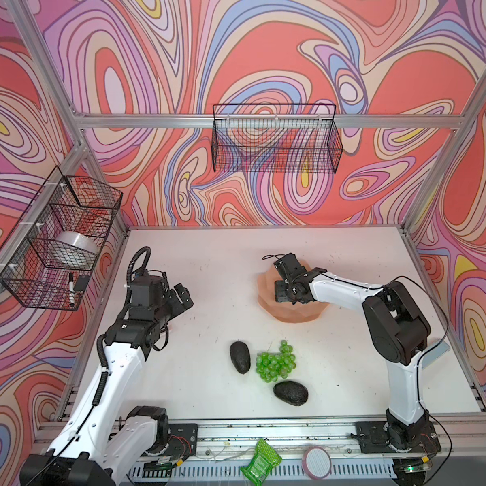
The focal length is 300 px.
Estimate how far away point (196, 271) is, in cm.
110.8
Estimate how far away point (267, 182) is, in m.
1.122
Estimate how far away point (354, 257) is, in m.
1.143
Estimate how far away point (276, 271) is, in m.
1.037
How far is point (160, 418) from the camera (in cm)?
66.0
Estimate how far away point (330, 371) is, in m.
0.872
